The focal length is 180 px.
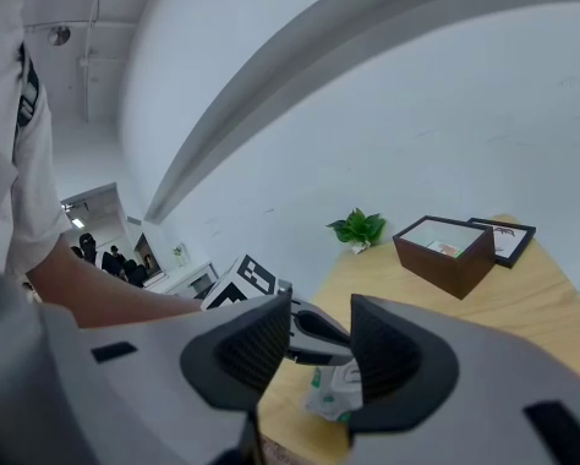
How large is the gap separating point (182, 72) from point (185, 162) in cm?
56.0

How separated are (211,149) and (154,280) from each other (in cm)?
163.2

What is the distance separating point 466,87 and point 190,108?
1.07 m

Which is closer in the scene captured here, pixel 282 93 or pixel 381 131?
pixel 381 131

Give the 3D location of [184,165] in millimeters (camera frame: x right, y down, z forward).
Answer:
(-740, -433, 1158)

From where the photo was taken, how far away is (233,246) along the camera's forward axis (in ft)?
4.19

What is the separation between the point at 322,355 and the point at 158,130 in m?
1.48

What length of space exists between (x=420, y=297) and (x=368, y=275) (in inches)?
7.10

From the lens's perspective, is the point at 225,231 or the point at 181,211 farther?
the point at 181,211

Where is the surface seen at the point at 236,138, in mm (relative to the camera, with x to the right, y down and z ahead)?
(-274, -450, 834)

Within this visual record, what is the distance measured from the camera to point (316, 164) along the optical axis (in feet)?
2.14

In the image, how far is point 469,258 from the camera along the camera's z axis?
24.4 centimetres

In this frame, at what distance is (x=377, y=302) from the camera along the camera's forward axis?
0.09 m

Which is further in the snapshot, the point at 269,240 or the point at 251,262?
the point at 269,240

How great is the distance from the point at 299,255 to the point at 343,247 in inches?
9.86

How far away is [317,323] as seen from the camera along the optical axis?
25.9 centimetres

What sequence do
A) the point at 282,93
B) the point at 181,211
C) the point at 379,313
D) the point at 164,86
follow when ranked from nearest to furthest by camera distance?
the point at 379,313
the point at 282,93
the point at 164,86
the point at 181,211

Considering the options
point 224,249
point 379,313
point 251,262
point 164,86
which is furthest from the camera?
point 224,249

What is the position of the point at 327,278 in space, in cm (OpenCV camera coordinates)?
(12.3, 15.7, 61.5)

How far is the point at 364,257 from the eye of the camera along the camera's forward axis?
609 mm

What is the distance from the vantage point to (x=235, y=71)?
488 mm

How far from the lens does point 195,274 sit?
155.6 centimetres

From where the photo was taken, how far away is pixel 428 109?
0.36m
